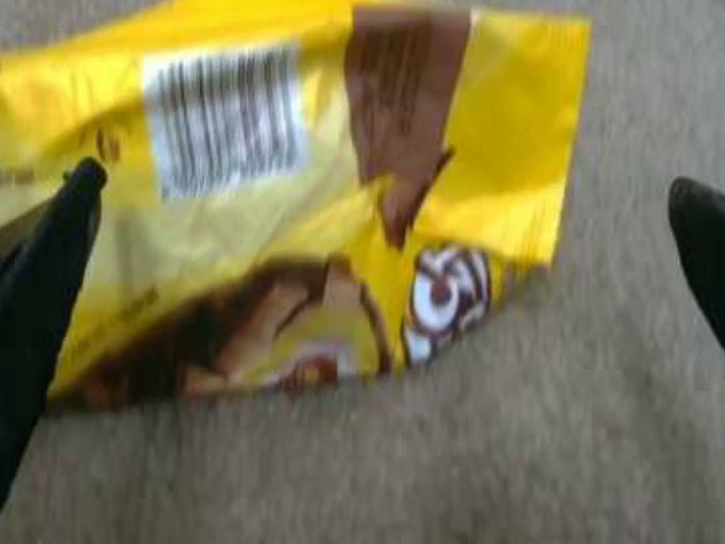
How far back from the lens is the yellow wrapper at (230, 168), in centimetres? 13.7
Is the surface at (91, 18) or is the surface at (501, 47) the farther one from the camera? surface at (91, 18)
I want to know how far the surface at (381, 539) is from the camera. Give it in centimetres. 15.4
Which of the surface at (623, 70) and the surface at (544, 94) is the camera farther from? surface at (623, 70)
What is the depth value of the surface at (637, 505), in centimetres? 16.5
